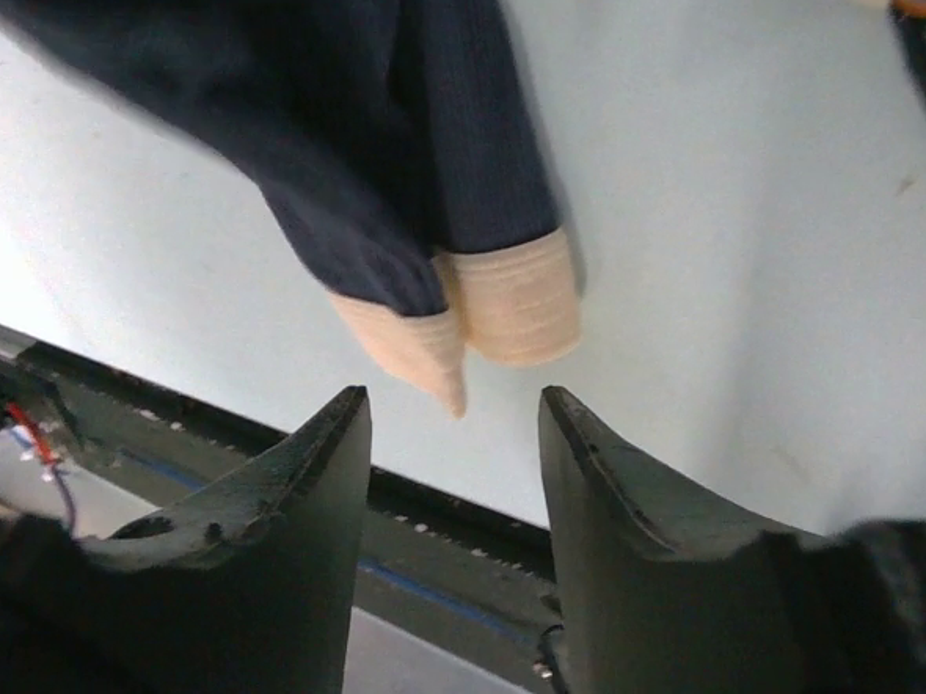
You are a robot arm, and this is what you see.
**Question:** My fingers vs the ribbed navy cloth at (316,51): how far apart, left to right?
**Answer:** Just about 3.3 cm to the left.

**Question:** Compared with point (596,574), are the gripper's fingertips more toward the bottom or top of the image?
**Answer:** The gripper's fingertips are closer to the top edge than point (596,574).

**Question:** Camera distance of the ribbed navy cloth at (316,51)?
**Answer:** It's about 15.9 cm away.

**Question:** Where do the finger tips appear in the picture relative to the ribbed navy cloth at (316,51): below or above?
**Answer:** The finger tips appear below the ribbed navy cloth at (316,51) in the picture.

